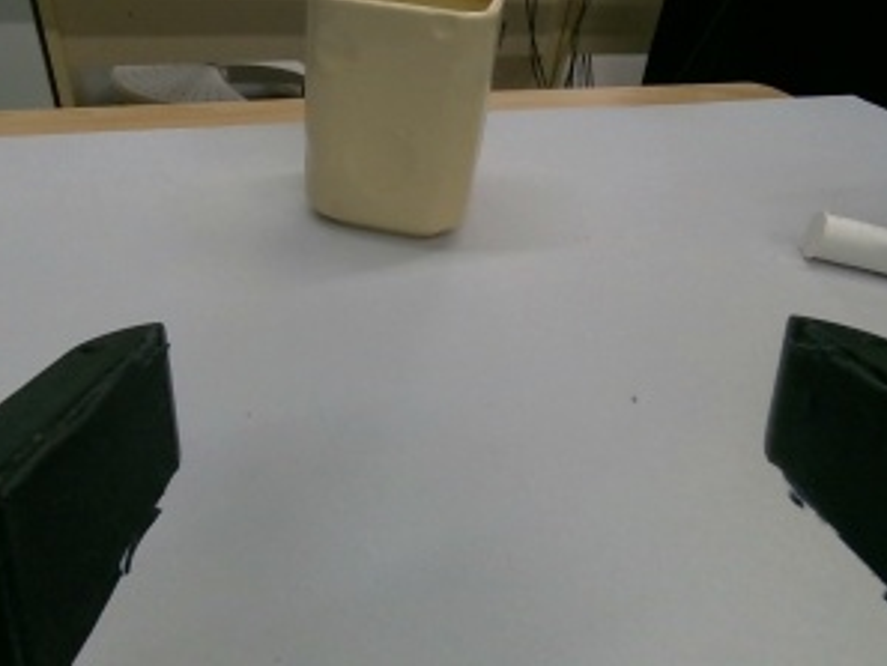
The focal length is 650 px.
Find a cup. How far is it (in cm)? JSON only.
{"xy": [401, 22], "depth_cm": 26.0}
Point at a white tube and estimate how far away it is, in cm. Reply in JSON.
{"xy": [876, 249], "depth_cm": 34.2}
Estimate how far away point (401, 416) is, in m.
0.23
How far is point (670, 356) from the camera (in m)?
0.28
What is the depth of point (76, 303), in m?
0.27
